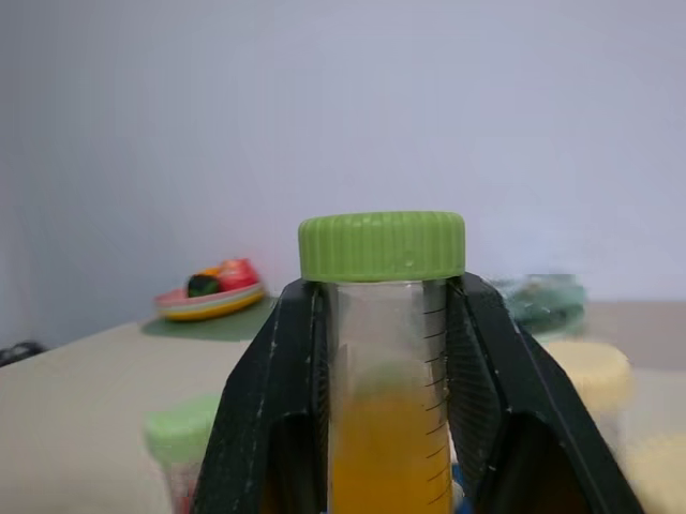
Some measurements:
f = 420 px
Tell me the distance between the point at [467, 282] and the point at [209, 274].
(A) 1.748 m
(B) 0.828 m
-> (B)
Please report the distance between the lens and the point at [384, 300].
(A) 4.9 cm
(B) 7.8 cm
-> (B)
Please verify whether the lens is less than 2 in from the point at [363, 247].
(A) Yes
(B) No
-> (B)
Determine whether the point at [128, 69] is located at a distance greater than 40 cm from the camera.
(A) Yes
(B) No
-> (A)
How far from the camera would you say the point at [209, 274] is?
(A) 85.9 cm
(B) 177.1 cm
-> (A)
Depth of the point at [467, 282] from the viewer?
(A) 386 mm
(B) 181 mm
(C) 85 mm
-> (C)
